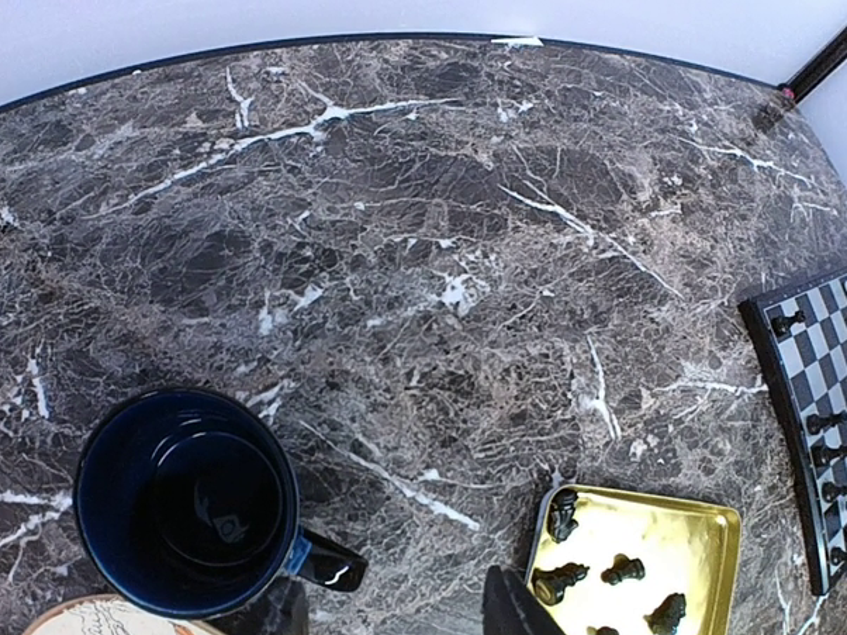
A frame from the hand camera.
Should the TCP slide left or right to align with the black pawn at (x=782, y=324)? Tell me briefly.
Looks like right.
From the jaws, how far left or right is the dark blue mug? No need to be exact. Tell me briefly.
0.11 m to the left or so.
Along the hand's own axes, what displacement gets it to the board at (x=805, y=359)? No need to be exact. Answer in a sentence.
Go 0.38 m to the right, 0.06 m down and 0.22 m forward.
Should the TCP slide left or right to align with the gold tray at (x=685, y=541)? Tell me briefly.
I'd say right.
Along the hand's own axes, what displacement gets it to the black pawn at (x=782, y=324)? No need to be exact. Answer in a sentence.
Move 0.34 m to the right, 0.03 m down and 0.24 m forward.
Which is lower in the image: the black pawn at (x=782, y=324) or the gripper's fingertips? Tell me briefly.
In the image, the gripper's fingertips appear lower than the black pawn at (x=782, y=324).
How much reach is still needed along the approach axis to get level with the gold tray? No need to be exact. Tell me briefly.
That'd be 0.13 m.
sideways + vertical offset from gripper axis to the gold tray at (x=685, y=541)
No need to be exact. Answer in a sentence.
Move the gripper 0.21 m to the right and 0.15 m down.
